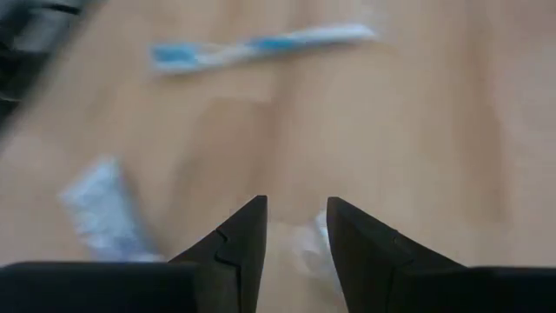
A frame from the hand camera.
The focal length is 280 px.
1. left or right for the blurred white tube at (102, 209)
Left.
2. lateral offset of the blue-and-white toothbrush at (260, 45) from the gripper fingers? A rough figure will do.
Left by 2 cm.
3. How much farther forward along the approach axis is the blue-and-white toothbrush at (260, 45) than the fingertips? A rough figure will do.
12 cm.
4. Distance from the jaw tips to the blurred white tube at (102, 209) along the approach axis? A rough figure will do.
4 cm.
5. For the blue-and-white toothbrush at (260, 45), give the up-or-down offset from the gripper's boresight in the wrist image. A rough figure will do.
Up by 6 cm.
6. Tell me whether the hand should shift up or down, as the wrist camera sees it, to point at the blurred white tube at (102, 209).
Down.
